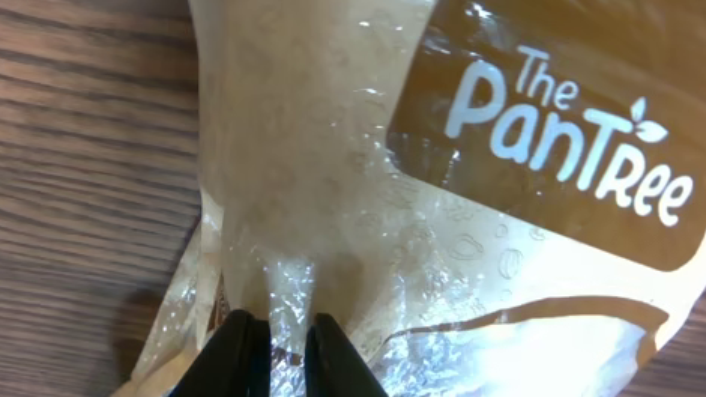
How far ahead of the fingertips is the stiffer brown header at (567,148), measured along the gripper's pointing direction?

7 millimeters ahead.

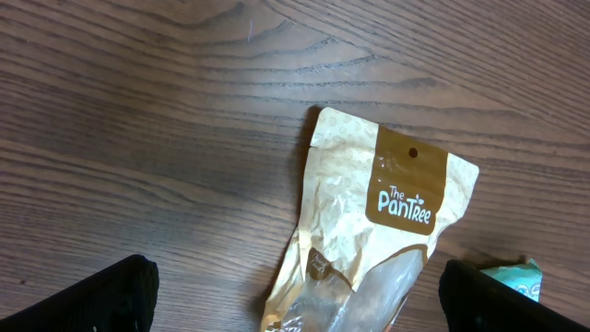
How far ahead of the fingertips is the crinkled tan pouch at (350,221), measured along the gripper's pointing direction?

89 millimeters ahead.

